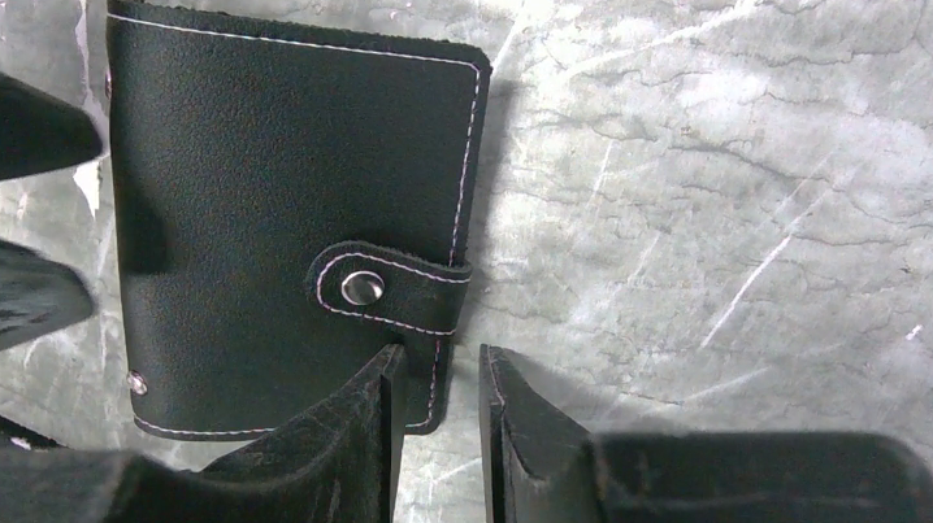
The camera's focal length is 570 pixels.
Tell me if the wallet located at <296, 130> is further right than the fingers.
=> No
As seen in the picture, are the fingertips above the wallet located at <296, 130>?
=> No
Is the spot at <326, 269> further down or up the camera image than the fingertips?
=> Up
